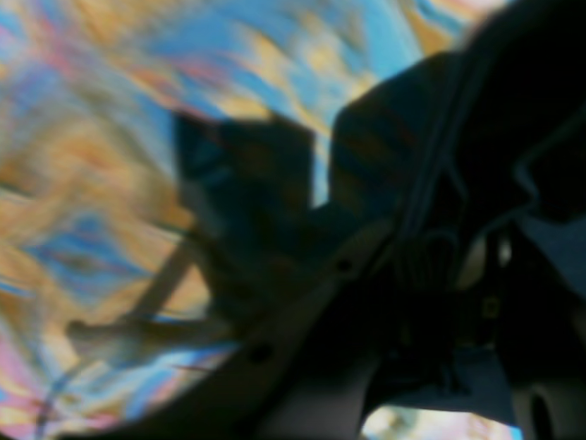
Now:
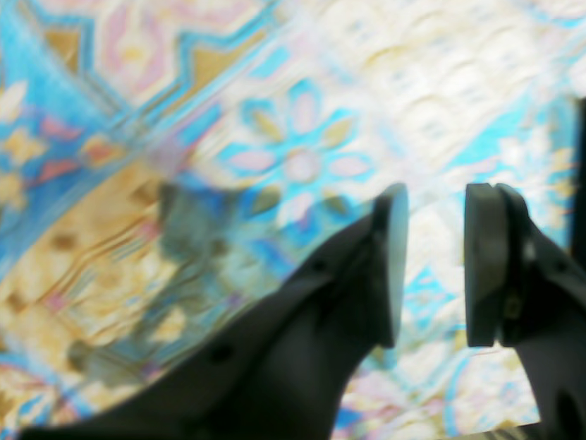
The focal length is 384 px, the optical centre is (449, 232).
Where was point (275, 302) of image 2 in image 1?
on the gripper
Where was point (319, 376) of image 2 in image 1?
on the gripper
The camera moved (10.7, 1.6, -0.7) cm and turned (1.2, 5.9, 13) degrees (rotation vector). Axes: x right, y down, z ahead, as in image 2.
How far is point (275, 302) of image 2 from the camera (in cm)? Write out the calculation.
Same point in image 1: it moves with the camera, so can't triangulate
Depth ≈ 7.5 cm
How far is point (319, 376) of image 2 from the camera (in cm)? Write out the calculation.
Same point in image 1: it moves with the camera, so can't triangulate
Depth ≈ 7.9 cm
